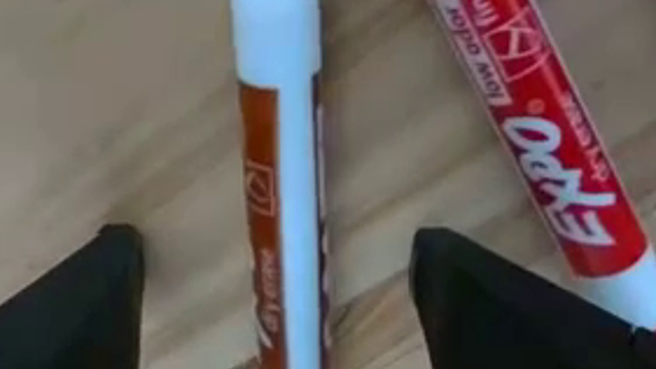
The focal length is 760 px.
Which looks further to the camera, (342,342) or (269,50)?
(342,342)

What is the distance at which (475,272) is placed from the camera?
0.081 meters

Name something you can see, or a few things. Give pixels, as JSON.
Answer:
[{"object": "red-and-white Expo", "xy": [505, 61]}]

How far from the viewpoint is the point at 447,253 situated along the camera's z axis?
84 mm

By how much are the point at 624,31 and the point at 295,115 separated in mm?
36

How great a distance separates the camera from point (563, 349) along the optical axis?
74 millimetres

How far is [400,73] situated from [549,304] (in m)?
0.028

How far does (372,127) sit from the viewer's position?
0.278 ft

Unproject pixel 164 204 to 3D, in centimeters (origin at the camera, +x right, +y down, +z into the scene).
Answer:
(-1.9, 0.2, 8.6)

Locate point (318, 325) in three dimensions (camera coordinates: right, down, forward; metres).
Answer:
(-0.001, 0.017, 0.093)

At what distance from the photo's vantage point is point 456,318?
0.085 m

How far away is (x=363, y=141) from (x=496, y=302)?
0.022 metres

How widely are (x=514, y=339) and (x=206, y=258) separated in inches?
1.39

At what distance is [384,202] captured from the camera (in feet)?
0.295

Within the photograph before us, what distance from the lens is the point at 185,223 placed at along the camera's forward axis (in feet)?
0.286

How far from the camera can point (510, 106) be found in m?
0.081
